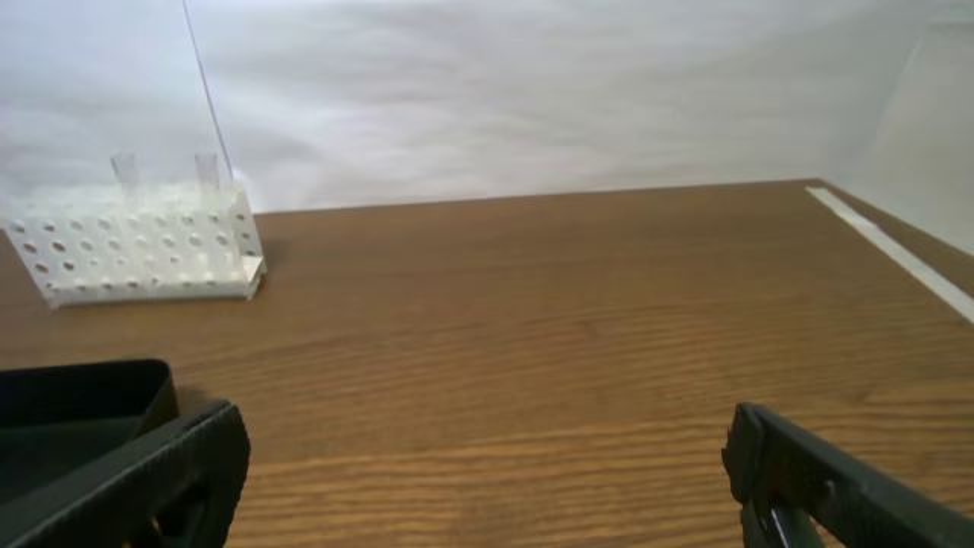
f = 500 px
Question: how far ahead along the gripper direction is the tray seen at (76,404)
Answer in a sentence.
Answer: It's 6.5 inches.

Question: how far ahead along the gripper direction is the rack seen at (137,242)
Answer in a sentence.
Answer: It's 12.1 inches.

Question: What direction, left or right, puts the gripper in line with the rack seen at (137,242)? Tell me briefly.
Answer: Left for the rack seen at (137,242).

Question: Is the tray seen at (76,404) located at the right of the gripper, in this picture? Return a boolean.
Answer: False

